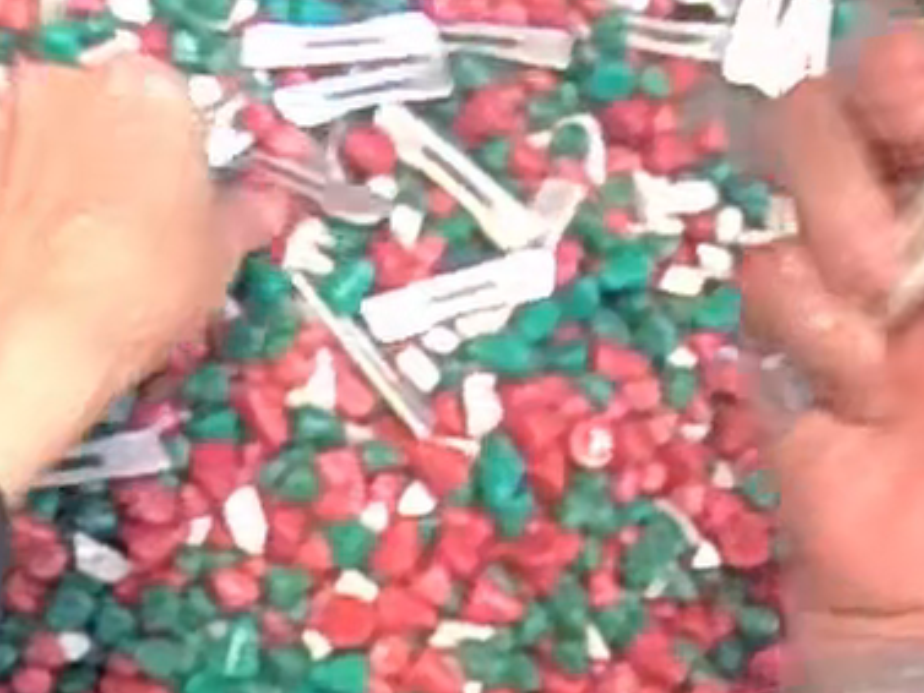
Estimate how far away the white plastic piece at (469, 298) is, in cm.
53.1
